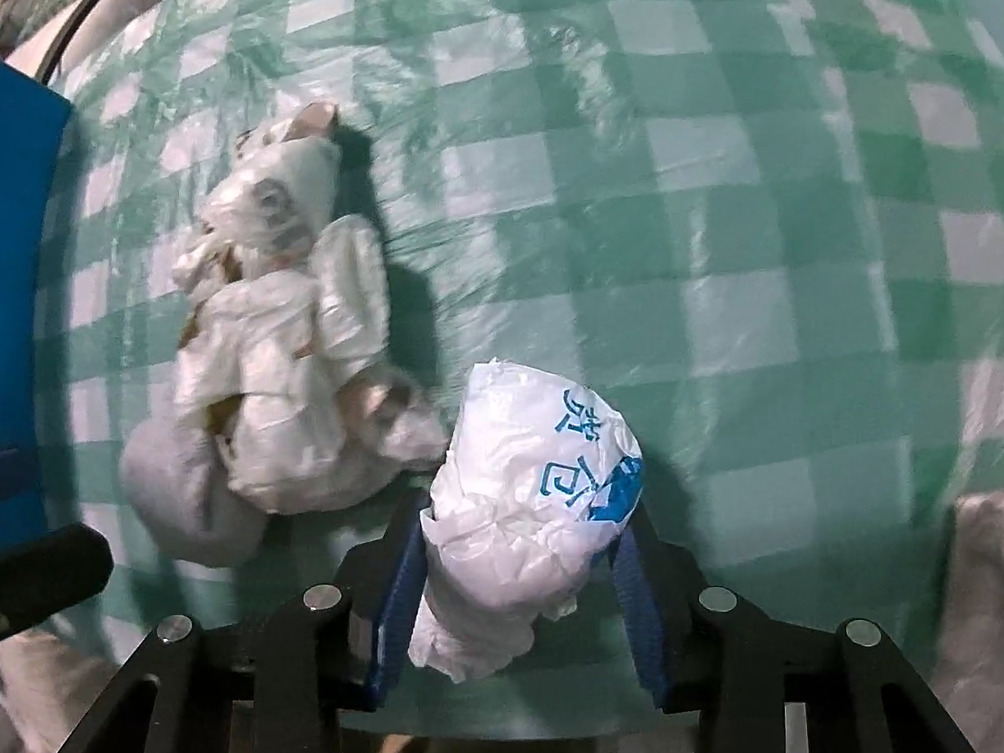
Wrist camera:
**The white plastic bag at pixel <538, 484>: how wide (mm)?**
37 millimetres

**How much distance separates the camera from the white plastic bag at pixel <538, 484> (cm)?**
10.1 centimetres

